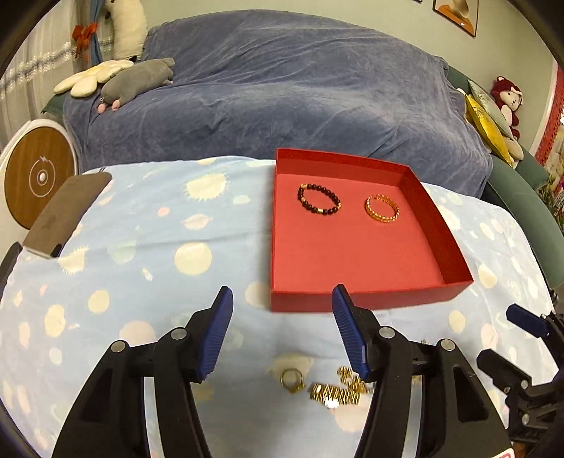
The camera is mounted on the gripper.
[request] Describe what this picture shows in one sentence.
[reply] Black gripper fingers reach over a table with a spotted light blue cloth, where an open red box holds two bracelets and some small jewellery lies nearby, with a covered sofa and soft toys behind.
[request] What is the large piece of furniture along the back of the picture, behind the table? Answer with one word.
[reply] Sofa
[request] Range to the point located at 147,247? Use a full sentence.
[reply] In this image, the depth of the point located at 147,247 is roughly 23.4 cm.
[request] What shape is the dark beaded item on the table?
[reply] It is a round loop.
